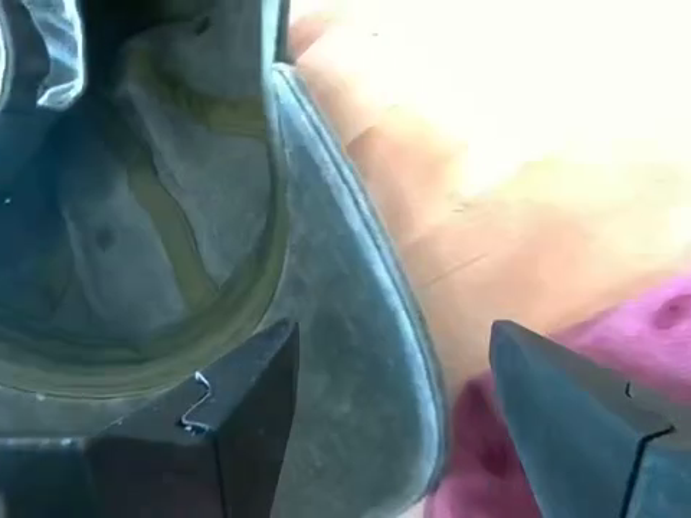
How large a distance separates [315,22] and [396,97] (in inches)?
1.98

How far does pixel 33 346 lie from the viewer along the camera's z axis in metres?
0.188

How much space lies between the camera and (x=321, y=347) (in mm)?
148

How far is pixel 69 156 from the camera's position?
0.210 meters

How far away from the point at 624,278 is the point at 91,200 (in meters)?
0.212

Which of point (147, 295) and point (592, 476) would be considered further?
point (147, 295)

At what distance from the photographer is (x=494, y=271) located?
152 mm

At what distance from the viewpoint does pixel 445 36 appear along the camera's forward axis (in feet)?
0.548

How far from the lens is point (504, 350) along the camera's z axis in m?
0.097

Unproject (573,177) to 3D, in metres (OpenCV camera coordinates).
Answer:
(0.073, -0.026, 0.145)

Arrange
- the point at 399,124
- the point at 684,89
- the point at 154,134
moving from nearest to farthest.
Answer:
the point at 684,89
the point at 399,124
the point at 154,134

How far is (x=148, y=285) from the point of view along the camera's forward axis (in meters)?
0.198

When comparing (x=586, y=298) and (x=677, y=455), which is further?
(x=586, y=298)

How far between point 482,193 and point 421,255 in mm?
30

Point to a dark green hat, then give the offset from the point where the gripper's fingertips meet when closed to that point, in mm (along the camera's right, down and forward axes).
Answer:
[115, 232], offset (-114, -31, 97)

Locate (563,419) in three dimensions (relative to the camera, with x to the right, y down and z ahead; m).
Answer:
(0.036, 0.026, 0.075)

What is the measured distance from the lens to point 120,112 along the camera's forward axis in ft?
0.665

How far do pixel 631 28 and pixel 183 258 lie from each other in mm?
181
